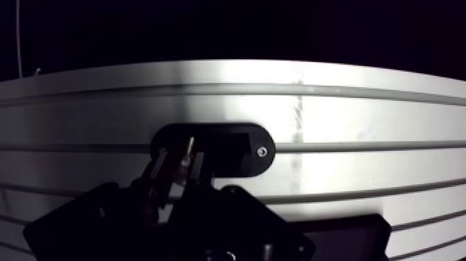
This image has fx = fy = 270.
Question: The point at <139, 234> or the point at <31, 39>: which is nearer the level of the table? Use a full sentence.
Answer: The one that's lower is the point at <31, 39>.

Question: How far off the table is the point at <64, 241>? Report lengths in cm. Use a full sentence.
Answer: Relative to the table, the height of the point at <64, 241> is 14.2 cm.

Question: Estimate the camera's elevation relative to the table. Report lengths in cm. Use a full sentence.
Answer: The lens's height over the table is 21.8 cm.

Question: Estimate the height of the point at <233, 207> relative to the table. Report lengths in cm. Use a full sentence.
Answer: Measured up from the table, the point at <233, 207> is at 11.1 cm.

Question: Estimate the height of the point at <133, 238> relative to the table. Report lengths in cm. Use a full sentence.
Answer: Relative to the table, the height of the point at <133, 238> is 14.2 cm.

